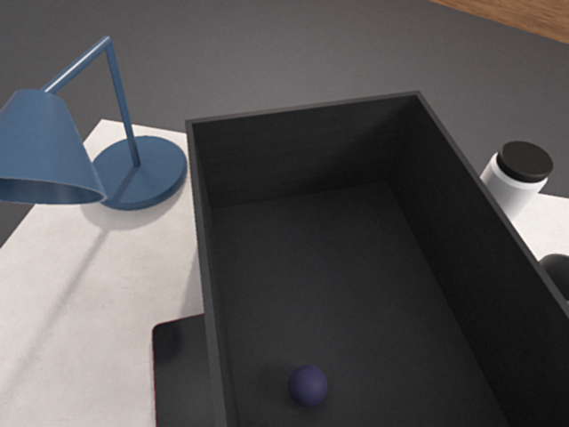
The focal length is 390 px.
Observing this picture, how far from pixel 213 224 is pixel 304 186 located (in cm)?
14.8

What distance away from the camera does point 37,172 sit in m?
0.305

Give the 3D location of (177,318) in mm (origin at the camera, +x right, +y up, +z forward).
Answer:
(-135, -133, 492)

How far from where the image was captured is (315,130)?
510 mm

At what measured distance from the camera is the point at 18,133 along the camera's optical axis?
0.317 meters

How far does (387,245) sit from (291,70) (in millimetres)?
1590

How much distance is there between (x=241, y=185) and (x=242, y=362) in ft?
0.789

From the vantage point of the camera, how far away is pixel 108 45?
1.663ft

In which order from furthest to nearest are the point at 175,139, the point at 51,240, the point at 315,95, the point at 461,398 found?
the point at 315,95 > the point at 175,139 > the point at 51,240 > the point at 461,398

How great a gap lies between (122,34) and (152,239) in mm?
1999

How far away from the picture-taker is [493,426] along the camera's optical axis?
42.1cm

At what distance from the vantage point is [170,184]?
60.2 centimetres

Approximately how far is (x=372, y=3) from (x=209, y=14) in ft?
3.276

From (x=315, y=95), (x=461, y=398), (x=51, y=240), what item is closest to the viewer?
(x=461, y=398)

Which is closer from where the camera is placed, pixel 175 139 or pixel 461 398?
pixel 461 398

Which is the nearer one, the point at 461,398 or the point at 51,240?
the point at 461,398

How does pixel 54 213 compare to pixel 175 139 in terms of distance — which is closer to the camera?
pixel 54 213

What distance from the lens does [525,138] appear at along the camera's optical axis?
1.676 m

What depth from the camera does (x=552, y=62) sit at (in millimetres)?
2031

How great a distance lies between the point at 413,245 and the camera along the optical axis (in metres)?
0.559

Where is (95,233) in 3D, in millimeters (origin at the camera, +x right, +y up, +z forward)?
(-275, -29, 567)

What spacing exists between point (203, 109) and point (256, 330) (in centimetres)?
145.3

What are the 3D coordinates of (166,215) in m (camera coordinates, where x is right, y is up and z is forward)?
(-0.178, -0.003, 0.588)
